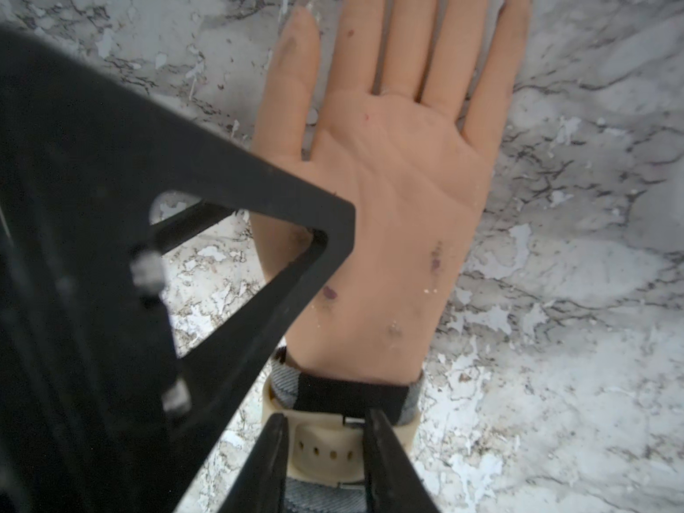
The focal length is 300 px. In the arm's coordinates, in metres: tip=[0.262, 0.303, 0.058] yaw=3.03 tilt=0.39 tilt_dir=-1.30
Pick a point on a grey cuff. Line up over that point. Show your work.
Grey cuff: pixel (326, 499)
Spot straight below the gripper: (336, 361)
Offset right in the picture ≈ 0.003 m
Offset up in the picture ≈ -0.019 m
Picture right, in the arm's axes = (cos(yaw), sin(yaw)) = (cos(3.03), sin(3.03)) = (-0.994, 0.111)
Picture up, in the arm's axes = (-sin(yaw), cos(yaw)) = (-0.111, -0.994)
Move = offset right * picture right + offset up * picture up = 0.003 * (-0.994, 0.111) + (-0.019) * (-0.111, -0.994) = (-0.001, 0.019) m
New position = tip + move = (0.262, 0.303) + (-0.001, 0.019) = (0.261, 0.322) m
Distance to move = sqrt((-0.001)^2 + 0.019^2) = 0.019 m
Lined up to begin with (within 0.02 m)? 0.019 < 0.02, so yes
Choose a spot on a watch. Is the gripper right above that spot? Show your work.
Watch: pixel (323, 451)
Spot straight below the gripper: (336, 361)
Offset right in the picture ≈ 0.002 m
Offset up in the picture ≈ -0.003 m
Picture right, in the arm's axes = (cos(yaw), sin(yaw)) = (cos(3.03), sin(3.03)) = (-0.994, 0.111)
Picture up, in the arm's axes = (-sin(yaw), cos(yaw)) = (-0.111, -0.994)
Move = offset right * picture right + offset up * picture up = 0.002 * (-0.994, 0.111) + (-0.003) * (-0.111, -0.994) = (-0.002, 0.003) m
New position = tip + move = (0.262, 0.303) + (-0.002, 0.003) = (0.260, 0.306) m
Distance to move = sqrt((-0.002)^2 + 0.003^2) = 0.004 m
Lined up (within 0.02 m)? 0.004 < 0.02, so yes
